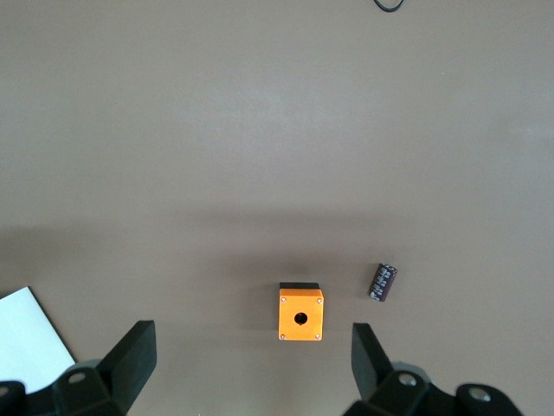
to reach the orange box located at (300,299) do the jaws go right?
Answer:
Yes.
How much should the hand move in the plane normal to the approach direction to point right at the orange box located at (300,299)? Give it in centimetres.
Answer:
Right 5.0 centimetres / down 13.2 centimetres.
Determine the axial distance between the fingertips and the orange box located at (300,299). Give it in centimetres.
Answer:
37.2 centimetres.
